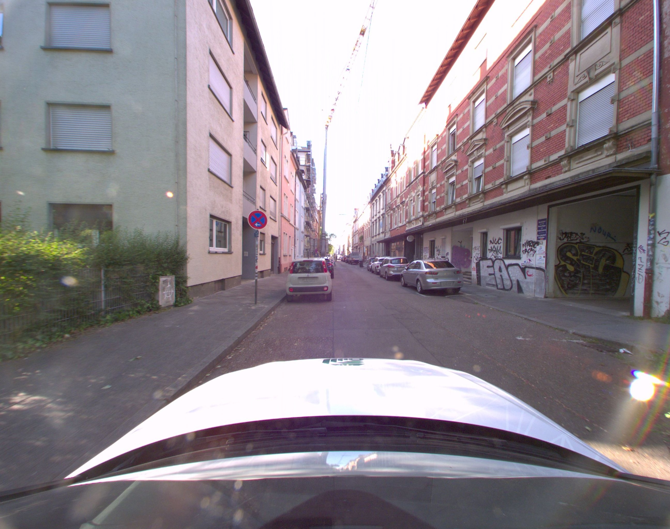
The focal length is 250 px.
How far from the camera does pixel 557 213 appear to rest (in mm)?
8966

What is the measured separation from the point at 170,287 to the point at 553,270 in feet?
40.6

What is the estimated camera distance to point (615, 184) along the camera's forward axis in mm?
6674

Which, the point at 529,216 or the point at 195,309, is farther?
the point at 529,216

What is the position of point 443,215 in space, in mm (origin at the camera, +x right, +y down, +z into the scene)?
(7229, -3294, 17466)

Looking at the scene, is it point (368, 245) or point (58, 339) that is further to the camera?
point (368, 245)

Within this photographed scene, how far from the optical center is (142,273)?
232 inches

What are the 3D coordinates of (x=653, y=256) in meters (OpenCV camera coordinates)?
(7.57, -0.16, 6.05)

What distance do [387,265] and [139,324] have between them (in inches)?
554

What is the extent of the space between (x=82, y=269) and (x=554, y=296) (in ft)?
43.0

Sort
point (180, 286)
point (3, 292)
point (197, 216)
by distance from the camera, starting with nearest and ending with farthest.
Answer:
point (3, 292) → point (180, 286) → point (197, 216)

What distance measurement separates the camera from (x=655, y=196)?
19.7ft

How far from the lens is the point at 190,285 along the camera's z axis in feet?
24.6

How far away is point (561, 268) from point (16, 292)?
538 inches

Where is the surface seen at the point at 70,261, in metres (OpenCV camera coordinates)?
(-4.47, -0.03, 4.16)

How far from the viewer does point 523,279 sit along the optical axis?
33.2ft

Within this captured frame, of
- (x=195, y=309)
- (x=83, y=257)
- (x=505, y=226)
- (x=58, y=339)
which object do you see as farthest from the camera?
(x=505, y=226)

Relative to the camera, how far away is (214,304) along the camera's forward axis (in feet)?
23.8

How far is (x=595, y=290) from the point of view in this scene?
360 inches

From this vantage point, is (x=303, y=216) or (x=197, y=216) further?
(x=303, y=216)

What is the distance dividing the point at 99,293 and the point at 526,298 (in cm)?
1227

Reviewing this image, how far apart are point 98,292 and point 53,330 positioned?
903 mm

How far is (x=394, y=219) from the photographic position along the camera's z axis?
3165 cm
